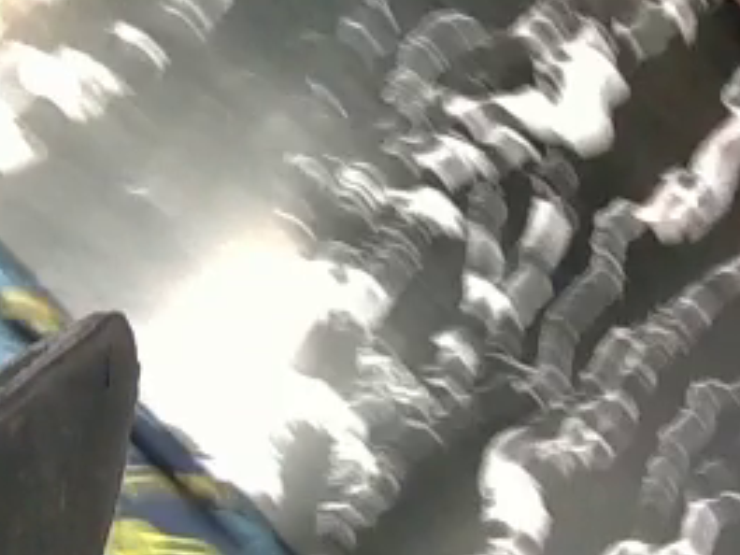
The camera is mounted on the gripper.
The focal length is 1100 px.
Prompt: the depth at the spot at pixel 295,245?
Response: 37.5 cm

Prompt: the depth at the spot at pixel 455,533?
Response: 38.2 cm

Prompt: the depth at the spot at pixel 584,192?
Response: 37.1 cm

